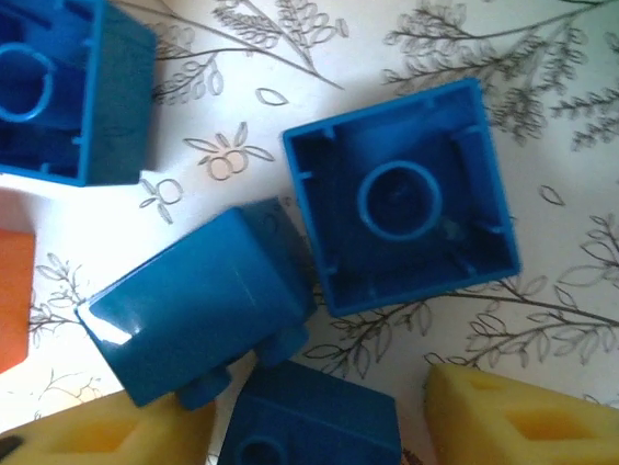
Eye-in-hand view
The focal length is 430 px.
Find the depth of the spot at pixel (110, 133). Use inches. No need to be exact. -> 3 in
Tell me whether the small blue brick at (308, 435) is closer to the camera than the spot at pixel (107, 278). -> Yes
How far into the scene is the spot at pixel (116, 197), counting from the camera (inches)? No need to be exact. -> 4 in
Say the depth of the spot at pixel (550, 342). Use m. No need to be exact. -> 0.09 m
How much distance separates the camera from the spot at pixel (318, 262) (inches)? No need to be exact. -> 3 in
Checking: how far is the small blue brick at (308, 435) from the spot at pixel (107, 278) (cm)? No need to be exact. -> 6 cm
